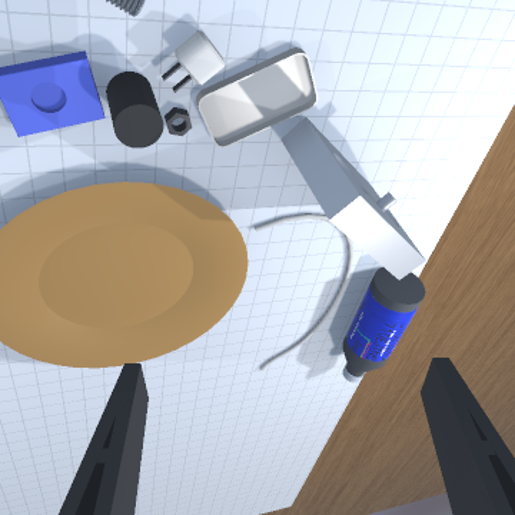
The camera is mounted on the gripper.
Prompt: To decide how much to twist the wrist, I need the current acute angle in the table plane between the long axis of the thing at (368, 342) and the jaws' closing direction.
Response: approximately 80°

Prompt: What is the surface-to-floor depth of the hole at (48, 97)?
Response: approximately 0.2 in

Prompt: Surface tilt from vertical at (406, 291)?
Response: approximately 0°

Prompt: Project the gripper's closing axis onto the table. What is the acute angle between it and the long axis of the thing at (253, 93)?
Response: approximately 17°

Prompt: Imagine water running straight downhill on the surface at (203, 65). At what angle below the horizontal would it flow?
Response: approximately 0°

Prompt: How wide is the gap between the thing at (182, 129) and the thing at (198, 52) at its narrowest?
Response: approximately 0.8 in

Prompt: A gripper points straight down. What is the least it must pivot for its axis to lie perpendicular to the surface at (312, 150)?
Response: approximately 90°

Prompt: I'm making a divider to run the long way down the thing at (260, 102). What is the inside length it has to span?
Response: approximately 3.7 in

